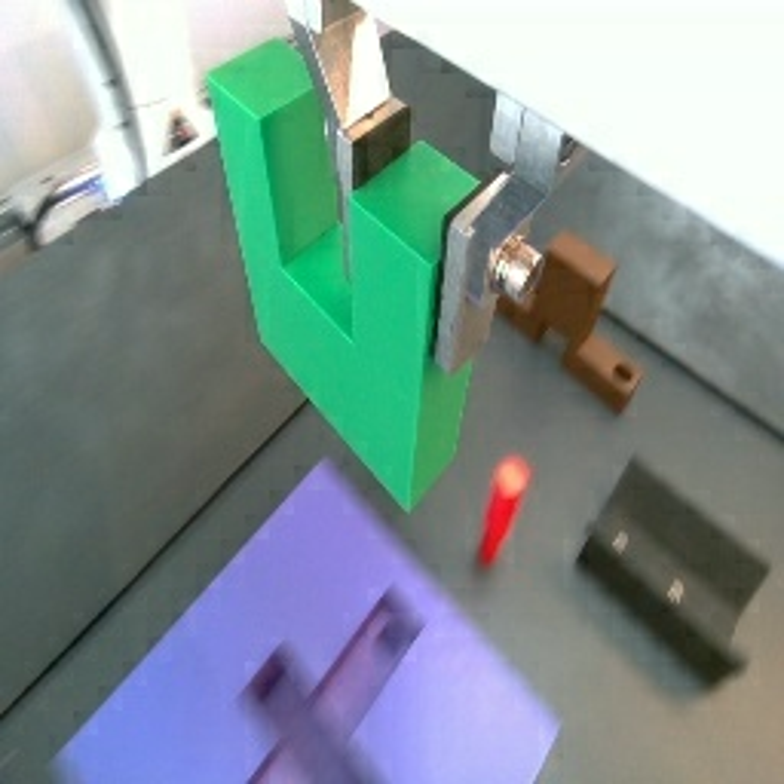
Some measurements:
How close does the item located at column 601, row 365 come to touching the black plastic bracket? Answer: About 6.3 centimeters
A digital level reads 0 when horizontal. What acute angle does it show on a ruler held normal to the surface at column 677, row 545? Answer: About 39°
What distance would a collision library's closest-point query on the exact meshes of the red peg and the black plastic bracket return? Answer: About 6.4 centimeters
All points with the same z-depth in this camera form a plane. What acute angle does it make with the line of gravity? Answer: About 52°
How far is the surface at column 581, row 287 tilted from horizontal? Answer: About 90°
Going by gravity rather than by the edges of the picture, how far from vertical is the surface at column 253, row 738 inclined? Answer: About 88°
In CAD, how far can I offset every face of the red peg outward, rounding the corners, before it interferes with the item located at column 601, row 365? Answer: About 17.7 centimeters
